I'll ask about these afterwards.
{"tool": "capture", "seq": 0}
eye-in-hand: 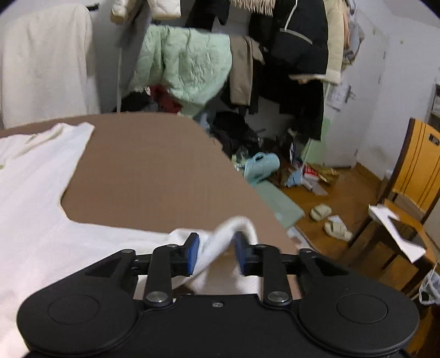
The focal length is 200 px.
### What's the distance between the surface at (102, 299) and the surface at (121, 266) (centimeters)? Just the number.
2.5

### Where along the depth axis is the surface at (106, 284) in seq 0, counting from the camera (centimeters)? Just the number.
5.6

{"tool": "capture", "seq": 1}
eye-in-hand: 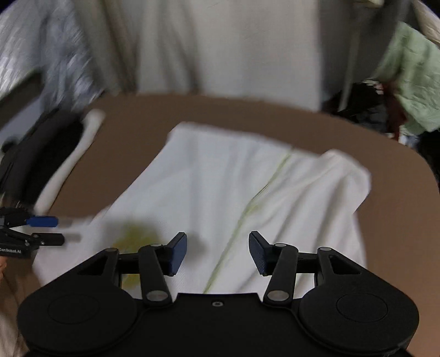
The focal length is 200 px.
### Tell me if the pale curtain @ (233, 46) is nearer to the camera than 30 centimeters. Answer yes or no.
No

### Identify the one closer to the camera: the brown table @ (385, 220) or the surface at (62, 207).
brown table @ (385, 220)

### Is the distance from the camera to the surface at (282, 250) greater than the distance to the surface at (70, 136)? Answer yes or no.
No

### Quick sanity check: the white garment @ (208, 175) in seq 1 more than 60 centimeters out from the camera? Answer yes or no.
No

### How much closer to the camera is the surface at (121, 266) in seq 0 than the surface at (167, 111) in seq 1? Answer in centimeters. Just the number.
54.4

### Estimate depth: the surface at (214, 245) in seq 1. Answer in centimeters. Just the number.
34.3

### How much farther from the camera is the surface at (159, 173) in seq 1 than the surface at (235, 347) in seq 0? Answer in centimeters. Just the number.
41.3

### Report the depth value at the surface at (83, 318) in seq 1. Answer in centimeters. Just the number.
4.0

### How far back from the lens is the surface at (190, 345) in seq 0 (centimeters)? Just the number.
3.7

